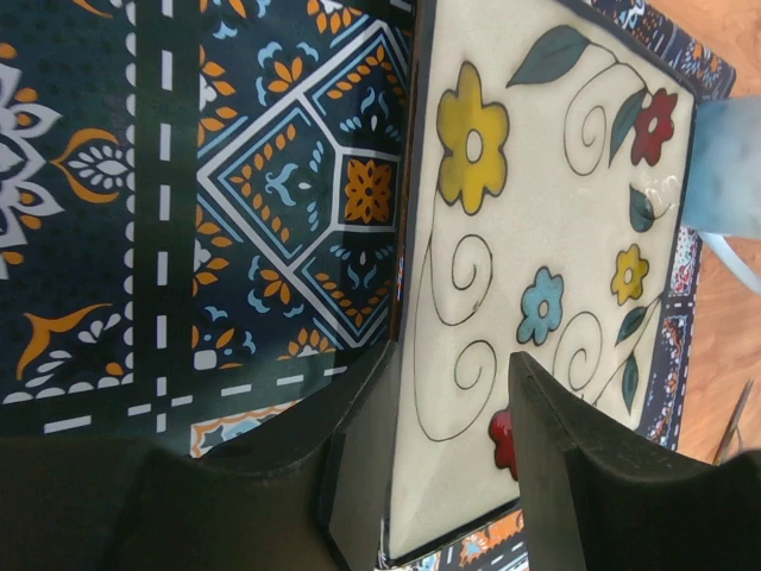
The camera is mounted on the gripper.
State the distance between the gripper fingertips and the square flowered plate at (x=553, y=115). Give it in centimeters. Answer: About 11.7 cm.
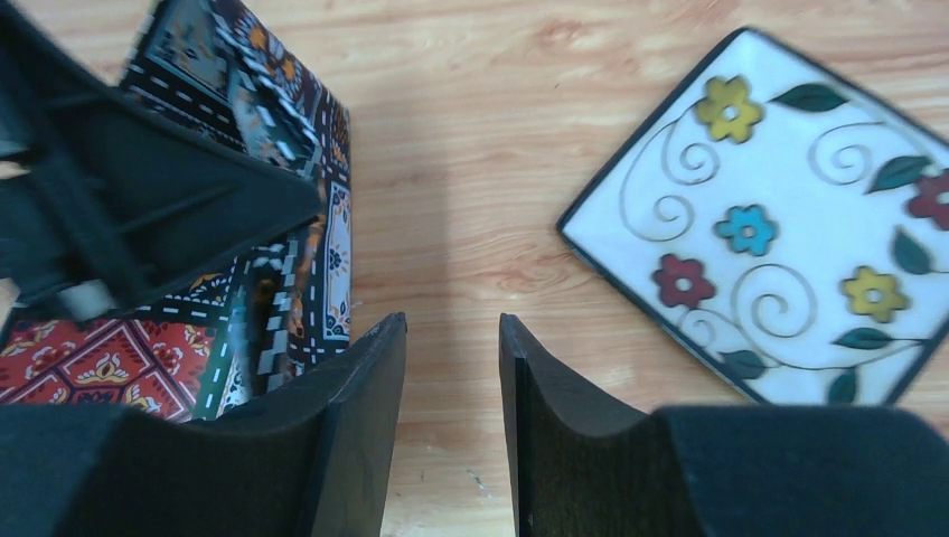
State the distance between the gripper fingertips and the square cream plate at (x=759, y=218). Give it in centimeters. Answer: About 25.5 cm.
